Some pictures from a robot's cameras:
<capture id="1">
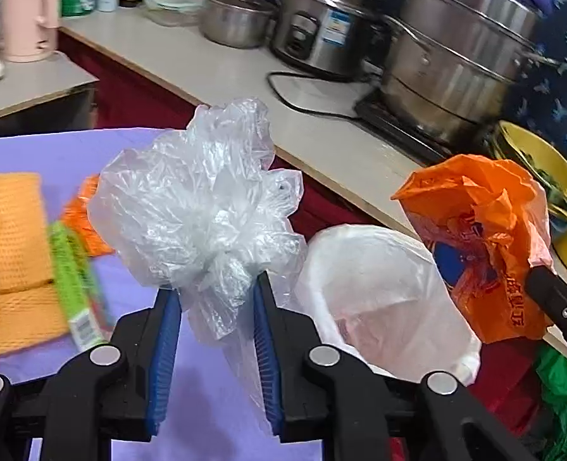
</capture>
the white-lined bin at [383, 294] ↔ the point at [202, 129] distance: 519 mm
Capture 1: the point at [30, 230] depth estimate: 326 mm
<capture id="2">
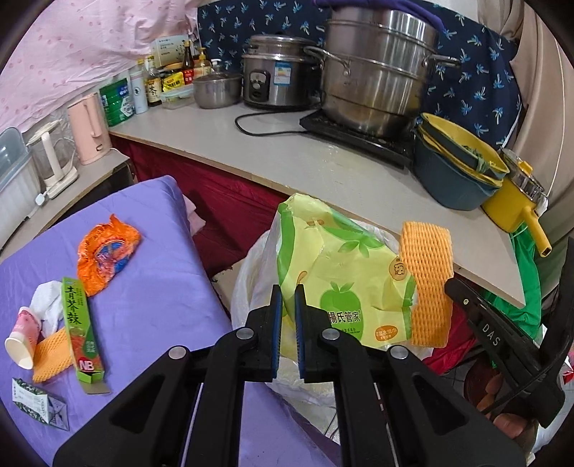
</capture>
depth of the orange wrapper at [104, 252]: 252 mm
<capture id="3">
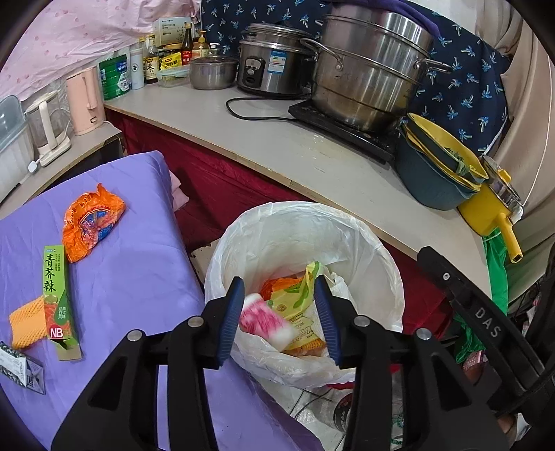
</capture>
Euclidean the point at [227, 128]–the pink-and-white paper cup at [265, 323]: 397 mm
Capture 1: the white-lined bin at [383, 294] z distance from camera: 593 mm
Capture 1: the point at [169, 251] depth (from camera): 111 mm
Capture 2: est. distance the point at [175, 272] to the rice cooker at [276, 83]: 582 mm
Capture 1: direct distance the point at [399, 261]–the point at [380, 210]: 80 mm
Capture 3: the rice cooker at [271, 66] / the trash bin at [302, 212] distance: 501 mm
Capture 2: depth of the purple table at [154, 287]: 253 mm
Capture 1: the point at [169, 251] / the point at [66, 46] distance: 928 mm
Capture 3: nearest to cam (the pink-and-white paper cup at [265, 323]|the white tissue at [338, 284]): The pink-and-white paper cup
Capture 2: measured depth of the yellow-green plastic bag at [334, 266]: 150 mm
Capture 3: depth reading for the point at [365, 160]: 448 mm
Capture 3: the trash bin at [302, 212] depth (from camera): 329 mm
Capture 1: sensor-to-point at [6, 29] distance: 609 mm
